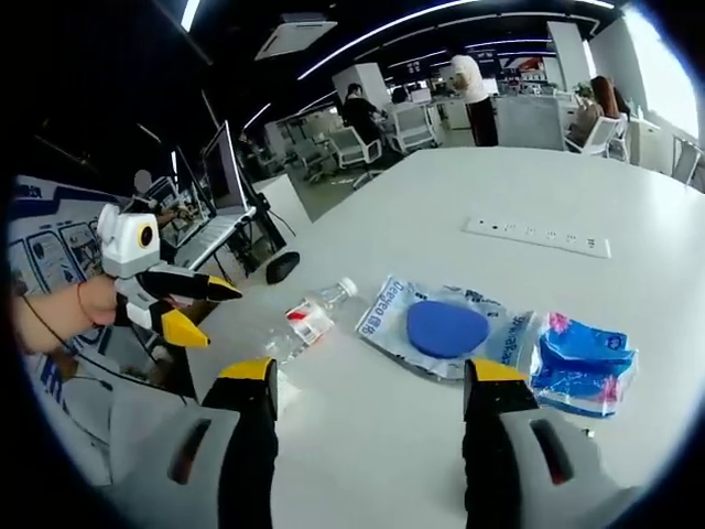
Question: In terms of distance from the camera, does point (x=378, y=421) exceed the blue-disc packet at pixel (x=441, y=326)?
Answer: no

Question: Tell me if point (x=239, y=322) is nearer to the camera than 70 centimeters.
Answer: yes

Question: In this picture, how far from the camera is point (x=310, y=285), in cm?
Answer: 44.9 centimeters

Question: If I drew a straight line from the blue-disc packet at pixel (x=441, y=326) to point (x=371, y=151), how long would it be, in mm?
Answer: 2939 millimeters

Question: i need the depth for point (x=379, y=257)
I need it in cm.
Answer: 44.6 centimeters

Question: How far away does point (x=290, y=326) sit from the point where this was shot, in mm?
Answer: 300 millimeters

